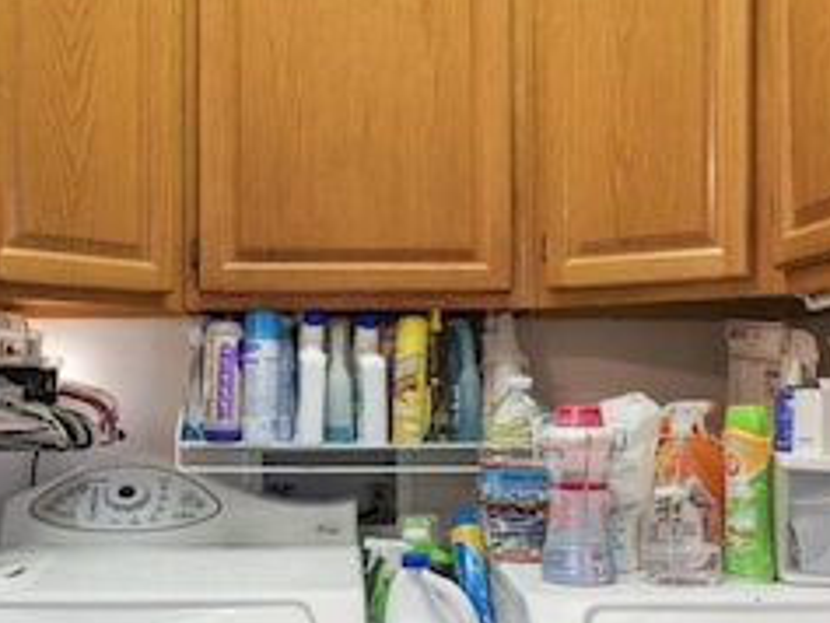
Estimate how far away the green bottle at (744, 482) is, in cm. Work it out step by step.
Endpoints: (746, 404), (748, 580)
Real size ≈ 29.5 cm
Size in the image = √((748 - 746)² + (580 - 404)²) = 176 px
Focal length ≈ 1090 px
Depth = focal length × real size / size in the image = 1090 × 29.5 / 176 = 182.7 cm
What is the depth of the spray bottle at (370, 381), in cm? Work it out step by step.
Endpoints: (368, 316), (374, 447)
Real size ≈ 25.5 cm
Size in the image = √((374 - 368)² + (447 - 316)²) = 131 px
Depth = focal length × real size / size in the image = 1090 × 25.5 / 131 = 212.2 cm
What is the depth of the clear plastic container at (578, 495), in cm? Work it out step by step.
Endpoints: (578, 404), (580, 586)
Real size ≈ 30.2 cm
Size in the image = √((580 - 578)² + (586 - 404)²) = 182 px
Depth = focal length × real size / size in the image = 1090 × 30.2 / 182 = 180.9 cm
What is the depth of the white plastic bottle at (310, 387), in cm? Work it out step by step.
Endpoints: (314, 312), (310, 445)
Real size ≈ 26.0 cm
Size in the image = √((314 - 310)² + (445 - 312)²) = 133 px
Depth = focal length × real size / size in the image = 1090 × 26.0 / 133 = 213.1 cm
